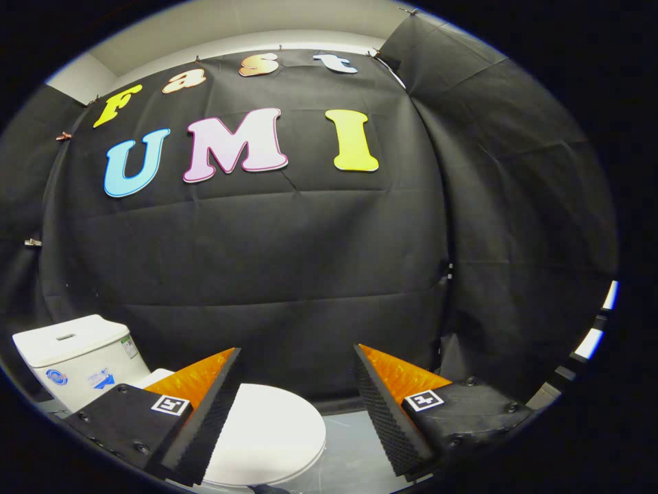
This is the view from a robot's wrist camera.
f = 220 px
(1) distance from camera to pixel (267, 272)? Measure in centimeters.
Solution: 57.0 centimeters
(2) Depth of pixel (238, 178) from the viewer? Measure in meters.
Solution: 0.563 meters
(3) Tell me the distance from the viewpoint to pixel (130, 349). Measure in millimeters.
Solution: 343 millimeters
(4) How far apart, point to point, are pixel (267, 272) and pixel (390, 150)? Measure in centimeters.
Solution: 61.9 centimeters
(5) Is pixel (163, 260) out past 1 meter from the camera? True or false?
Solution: False
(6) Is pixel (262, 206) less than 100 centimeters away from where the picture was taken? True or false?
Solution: True
